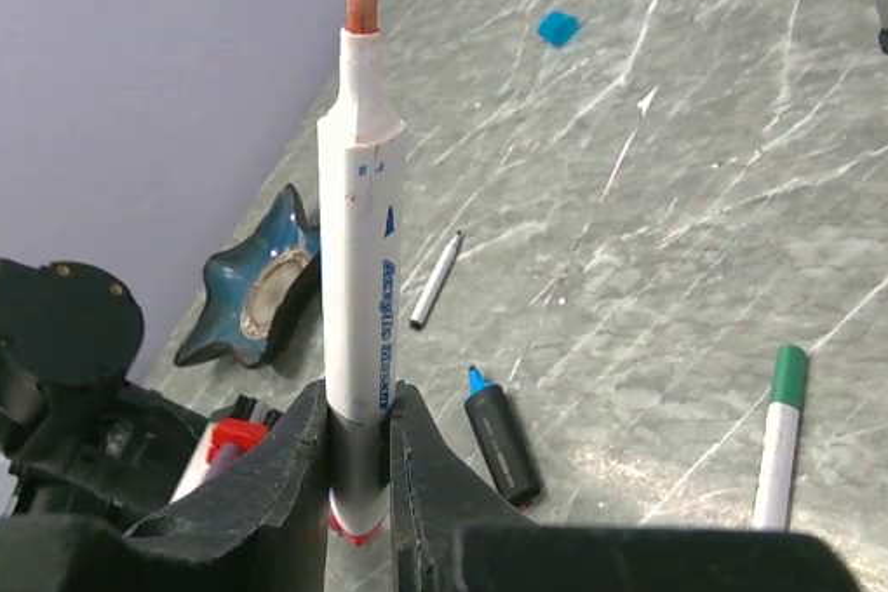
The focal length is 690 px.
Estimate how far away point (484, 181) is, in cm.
55.3
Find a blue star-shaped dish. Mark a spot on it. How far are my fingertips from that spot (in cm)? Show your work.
Where the fingertips would meet: at (361, 401), depth ≈ 14.9 cm
Blue star-shaped dish: at (262, 281), depth ≈ 70.5 cm
Forward = object depth - fingertip depth = 70.5 - 14.9 = 55.6 cm
Right of the fingertips ≈ -12.2 cm
Down from the fingertips ≈ -5.5 cm
Total distance = √(forward² + right² + down²) = √(55.6² + (-12.2)² + (-5.5)²) = 57.2 cm
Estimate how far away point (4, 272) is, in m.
0.269
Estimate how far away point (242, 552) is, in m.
0.062
